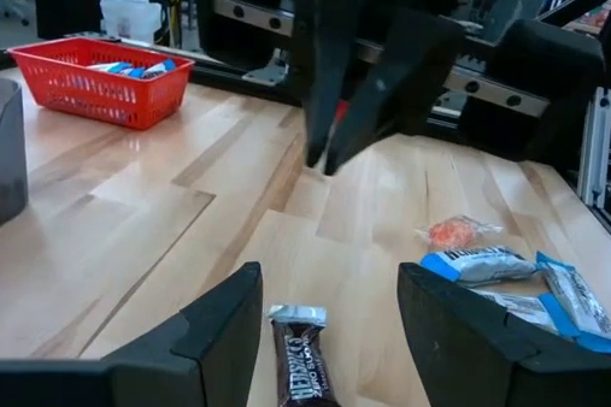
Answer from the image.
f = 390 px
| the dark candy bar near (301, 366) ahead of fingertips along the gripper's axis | 5.4 cm. |
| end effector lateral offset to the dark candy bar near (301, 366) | 0.8 cm to the left. |
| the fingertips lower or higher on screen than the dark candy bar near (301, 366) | Higher. |
